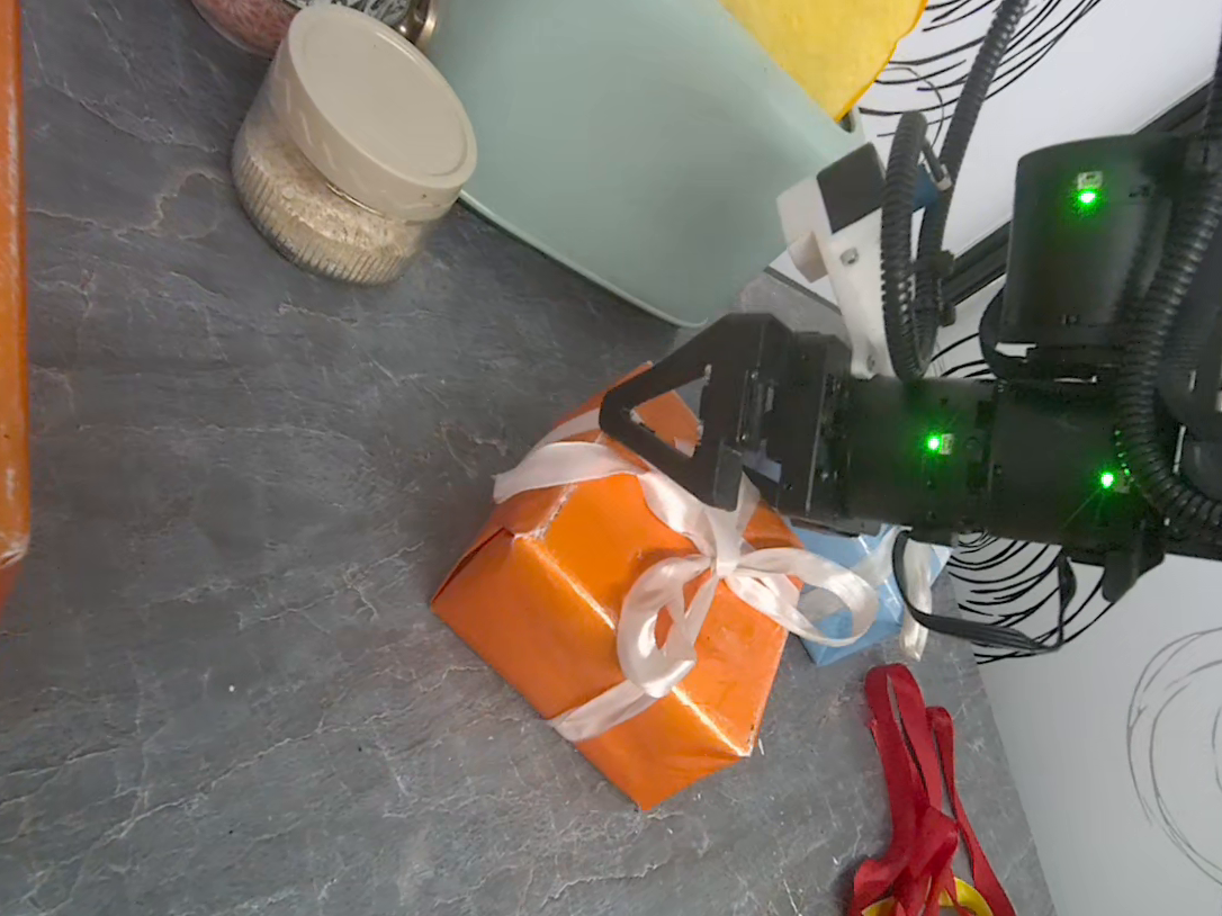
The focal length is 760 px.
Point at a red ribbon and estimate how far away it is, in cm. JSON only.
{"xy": [910, 874], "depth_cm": 47.6}
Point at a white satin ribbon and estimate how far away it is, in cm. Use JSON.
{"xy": [565, 461], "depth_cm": 31.1}
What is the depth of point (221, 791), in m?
0.248
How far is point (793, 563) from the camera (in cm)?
32.6
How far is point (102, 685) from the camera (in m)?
0.236
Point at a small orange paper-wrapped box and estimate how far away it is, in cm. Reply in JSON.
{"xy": [535, 593], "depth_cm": 29.8}
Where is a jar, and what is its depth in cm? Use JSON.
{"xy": [355, 152], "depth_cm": 28.9}
